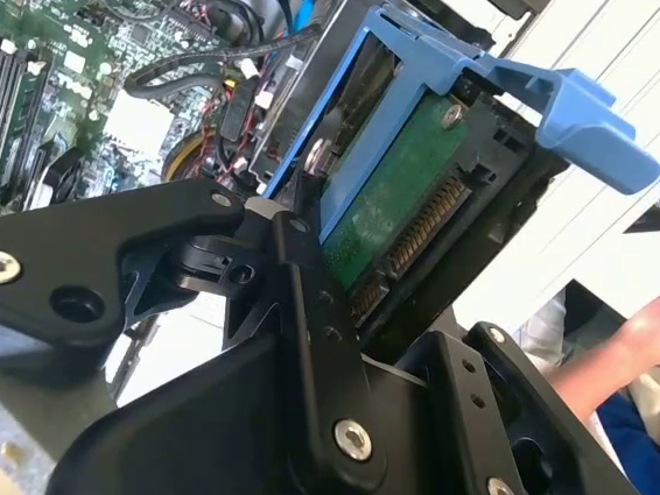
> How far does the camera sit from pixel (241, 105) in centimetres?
31.0 cm
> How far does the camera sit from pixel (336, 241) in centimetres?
13.2 cm
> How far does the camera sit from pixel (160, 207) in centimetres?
9.3 cm
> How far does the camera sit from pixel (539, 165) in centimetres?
8.8 cm
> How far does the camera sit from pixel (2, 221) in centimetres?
7.1 cm
